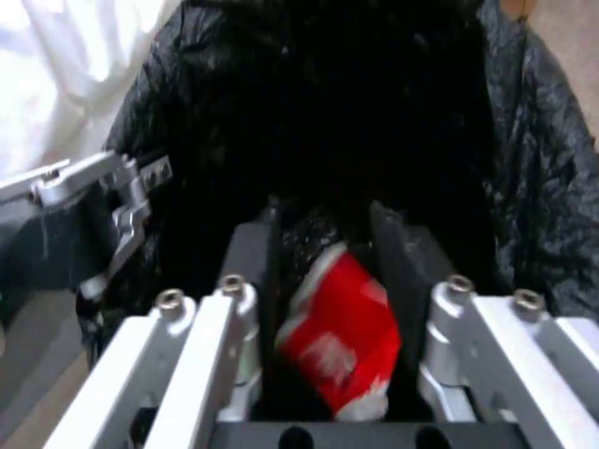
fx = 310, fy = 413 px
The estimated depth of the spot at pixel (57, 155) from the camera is 0.42 m.
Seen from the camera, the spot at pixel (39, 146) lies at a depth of 0.40 m.
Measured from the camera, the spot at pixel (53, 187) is 0.12 m away.
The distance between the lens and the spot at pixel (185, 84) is 0.21 m.
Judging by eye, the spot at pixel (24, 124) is 0.39 m from the camera.
